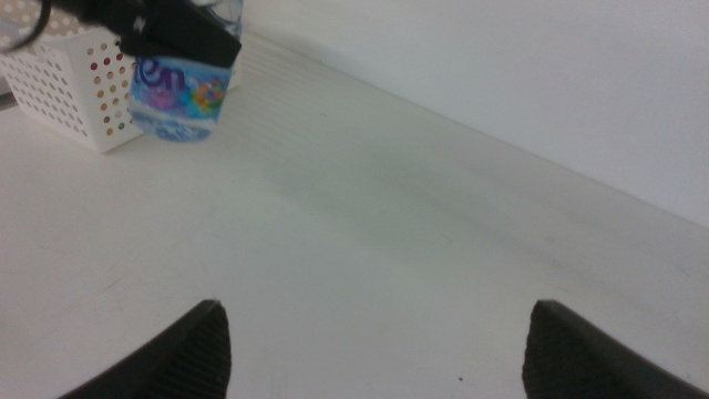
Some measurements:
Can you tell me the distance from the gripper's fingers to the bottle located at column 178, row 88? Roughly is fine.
26 cm, roughly.
